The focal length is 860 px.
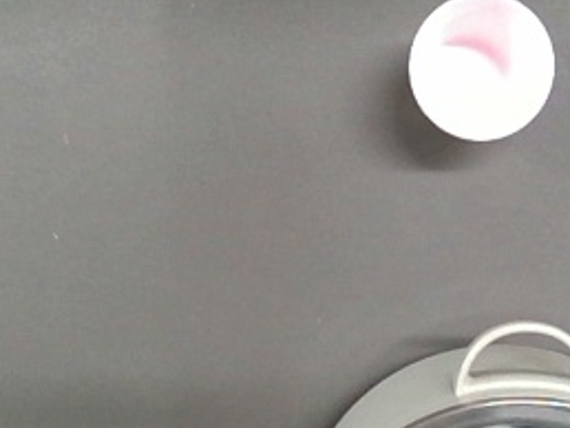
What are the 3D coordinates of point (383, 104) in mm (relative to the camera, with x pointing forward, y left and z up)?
(547, -63, 68)

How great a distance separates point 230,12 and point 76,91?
0.362ft

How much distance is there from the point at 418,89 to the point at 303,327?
170 mm

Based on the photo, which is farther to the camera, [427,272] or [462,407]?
[427,272]

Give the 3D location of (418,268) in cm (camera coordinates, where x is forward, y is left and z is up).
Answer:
(55.0, -8.7, -3.5)

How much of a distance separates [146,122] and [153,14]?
0.067 m

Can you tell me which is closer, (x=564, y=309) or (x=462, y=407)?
(x=462, y=407)

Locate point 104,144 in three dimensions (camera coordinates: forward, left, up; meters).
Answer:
(0.563, 0.114, 0.043)

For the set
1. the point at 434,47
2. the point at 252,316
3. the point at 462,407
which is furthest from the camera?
the point at 252,316

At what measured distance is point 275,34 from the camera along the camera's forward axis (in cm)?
55.1

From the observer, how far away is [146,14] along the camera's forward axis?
1.827 ft

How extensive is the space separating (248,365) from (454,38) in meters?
0.245

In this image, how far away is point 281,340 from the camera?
0.560 metres

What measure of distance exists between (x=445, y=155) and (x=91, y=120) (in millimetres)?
226

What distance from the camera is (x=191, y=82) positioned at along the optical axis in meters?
0.556

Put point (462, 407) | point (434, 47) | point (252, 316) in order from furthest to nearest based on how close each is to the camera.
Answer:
1. point (252, 316)
2. point (434, 47)
3. point (462, 407)

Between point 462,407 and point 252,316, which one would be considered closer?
point 462,407

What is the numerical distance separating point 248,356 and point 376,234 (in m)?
0.116

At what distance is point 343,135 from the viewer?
0.550 metres

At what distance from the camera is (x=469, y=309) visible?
54.8 cm

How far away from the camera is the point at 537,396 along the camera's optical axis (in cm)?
42.5

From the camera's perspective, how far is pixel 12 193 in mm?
571

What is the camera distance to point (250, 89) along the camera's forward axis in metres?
0.554
